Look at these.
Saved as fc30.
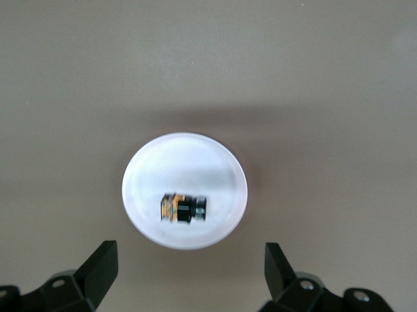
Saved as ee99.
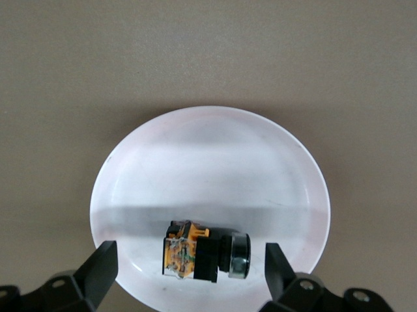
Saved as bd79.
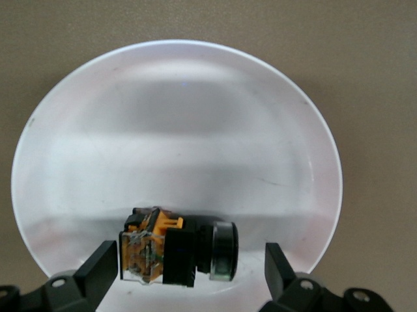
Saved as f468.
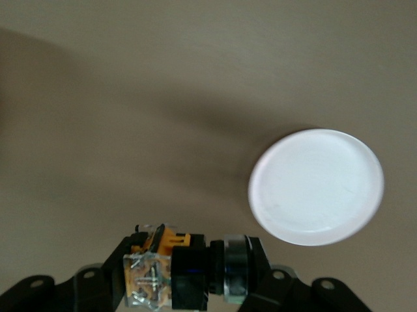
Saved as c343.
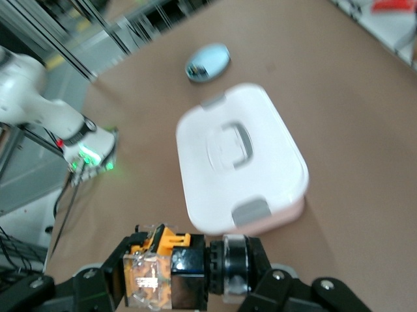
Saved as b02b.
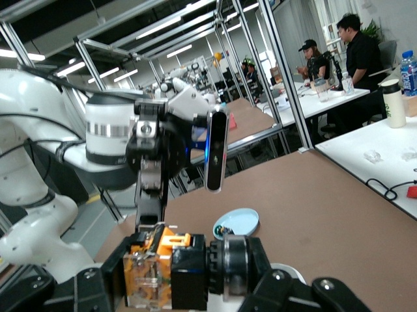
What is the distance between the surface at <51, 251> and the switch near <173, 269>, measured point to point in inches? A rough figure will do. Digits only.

29

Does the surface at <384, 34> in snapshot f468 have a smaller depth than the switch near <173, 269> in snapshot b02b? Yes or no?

no

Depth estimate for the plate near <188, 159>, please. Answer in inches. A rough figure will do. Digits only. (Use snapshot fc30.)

15

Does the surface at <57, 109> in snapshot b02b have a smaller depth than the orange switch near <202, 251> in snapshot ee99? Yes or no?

no

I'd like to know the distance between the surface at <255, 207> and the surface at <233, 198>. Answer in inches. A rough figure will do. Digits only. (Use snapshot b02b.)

7

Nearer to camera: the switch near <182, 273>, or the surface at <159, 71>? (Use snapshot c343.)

switch near <182, 273>

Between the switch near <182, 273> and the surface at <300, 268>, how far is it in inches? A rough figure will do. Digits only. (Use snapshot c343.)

18

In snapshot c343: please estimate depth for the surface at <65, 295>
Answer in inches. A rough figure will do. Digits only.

4

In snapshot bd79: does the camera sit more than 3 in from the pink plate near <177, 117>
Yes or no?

yes

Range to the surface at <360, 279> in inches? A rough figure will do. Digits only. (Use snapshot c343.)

18

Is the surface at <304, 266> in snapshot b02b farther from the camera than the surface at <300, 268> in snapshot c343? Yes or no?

yes

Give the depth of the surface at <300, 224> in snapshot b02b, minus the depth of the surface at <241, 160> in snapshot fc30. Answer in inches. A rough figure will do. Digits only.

18

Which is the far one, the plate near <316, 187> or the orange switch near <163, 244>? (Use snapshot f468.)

plate

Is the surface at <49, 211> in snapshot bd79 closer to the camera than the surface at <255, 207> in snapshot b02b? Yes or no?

yes

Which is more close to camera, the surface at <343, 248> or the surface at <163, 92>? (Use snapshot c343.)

surface at <343, 248>

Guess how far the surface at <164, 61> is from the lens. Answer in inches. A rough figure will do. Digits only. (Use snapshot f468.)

14

